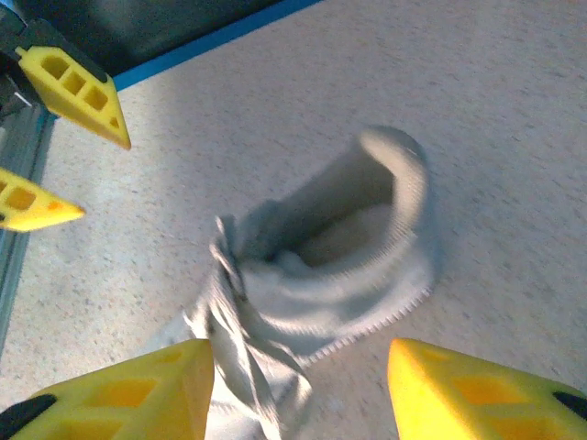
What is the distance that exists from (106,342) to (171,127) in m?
0.245

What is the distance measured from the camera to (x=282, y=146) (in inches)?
13.89

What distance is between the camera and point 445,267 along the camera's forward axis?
0.248m

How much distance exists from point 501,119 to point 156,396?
0.325 metres

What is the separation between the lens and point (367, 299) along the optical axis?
184 millimetres

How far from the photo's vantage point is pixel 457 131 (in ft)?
0.991

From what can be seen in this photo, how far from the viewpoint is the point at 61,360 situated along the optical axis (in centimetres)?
30.1

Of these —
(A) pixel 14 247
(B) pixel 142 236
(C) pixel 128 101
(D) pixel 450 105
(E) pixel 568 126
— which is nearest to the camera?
(E) pixel 568 126

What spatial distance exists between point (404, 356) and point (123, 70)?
1.976 ft

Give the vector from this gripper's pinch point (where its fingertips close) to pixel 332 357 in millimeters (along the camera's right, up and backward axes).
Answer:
(24, -55, -147)

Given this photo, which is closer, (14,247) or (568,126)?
(568,126)

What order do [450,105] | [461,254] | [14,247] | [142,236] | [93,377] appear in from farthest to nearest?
[14,247] → [142,236] → [450,105] → [461,254] → [93,377]

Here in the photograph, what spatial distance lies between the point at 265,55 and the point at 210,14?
140 mm

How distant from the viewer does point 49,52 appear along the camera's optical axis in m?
0.181

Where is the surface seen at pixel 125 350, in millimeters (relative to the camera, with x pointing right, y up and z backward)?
(-137, -103, -288)

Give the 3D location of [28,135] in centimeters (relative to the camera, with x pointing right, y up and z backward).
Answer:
(-38.2, 12.7, -51.0)

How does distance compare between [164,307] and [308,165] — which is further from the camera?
[308,165]

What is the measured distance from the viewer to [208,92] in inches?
17.14

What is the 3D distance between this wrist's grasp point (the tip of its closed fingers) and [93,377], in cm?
4.7

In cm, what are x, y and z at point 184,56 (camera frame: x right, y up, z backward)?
(-15.6, 23.8, -50.6)

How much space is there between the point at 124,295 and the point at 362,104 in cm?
28.4

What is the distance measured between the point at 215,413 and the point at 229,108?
32.0 cm

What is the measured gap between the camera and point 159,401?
0.205ft

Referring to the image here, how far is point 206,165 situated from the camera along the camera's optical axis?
370 millimetres

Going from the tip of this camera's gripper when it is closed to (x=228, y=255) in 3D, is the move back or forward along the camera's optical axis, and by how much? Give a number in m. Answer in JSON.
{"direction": "forward", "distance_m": 0.072}

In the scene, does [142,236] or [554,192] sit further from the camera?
[142,236]

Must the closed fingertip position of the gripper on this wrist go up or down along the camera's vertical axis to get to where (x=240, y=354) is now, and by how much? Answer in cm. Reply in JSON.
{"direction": "down", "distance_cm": 2.6}
